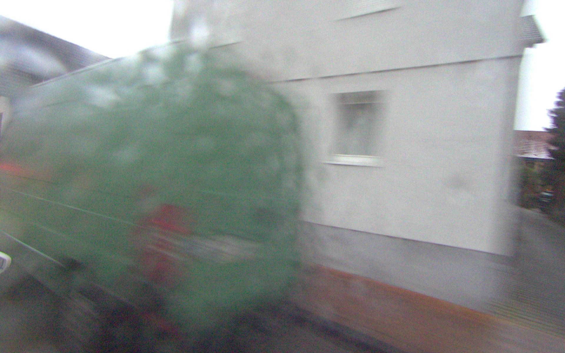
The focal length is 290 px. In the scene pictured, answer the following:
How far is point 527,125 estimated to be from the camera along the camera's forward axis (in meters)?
3.87

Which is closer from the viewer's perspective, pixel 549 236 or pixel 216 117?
pixel 216 117

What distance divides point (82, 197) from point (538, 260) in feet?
31.8

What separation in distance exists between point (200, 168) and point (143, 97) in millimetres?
679

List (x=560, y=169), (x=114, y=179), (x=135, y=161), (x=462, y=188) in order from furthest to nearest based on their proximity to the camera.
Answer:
1. (x=560, y=169)
2. (x=462, y=188)
3. (x=114, y=179)
4. (x=135, y=161)

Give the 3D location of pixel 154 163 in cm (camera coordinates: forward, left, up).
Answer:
(182, 81, 13)

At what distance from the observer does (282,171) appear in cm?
270

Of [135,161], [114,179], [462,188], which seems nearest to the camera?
[135,161]

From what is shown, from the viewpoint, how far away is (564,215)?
16.4 metres

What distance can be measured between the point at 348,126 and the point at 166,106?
4312 mm

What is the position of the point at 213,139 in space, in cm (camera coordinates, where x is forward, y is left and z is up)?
(201, 49, 30)

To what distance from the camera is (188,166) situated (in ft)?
6.09

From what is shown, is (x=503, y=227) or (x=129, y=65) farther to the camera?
(x=503, y=227)

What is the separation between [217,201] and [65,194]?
4.44ft

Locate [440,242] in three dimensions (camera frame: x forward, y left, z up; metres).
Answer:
(4.35, -2.36, -0.84)

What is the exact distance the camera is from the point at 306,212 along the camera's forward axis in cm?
308

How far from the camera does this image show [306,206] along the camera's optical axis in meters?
3.07

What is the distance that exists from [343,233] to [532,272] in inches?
180

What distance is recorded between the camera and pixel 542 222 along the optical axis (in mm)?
15547

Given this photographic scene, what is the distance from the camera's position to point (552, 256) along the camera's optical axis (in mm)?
7896

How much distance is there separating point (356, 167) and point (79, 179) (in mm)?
4046

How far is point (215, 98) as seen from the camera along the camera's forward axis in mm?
2084
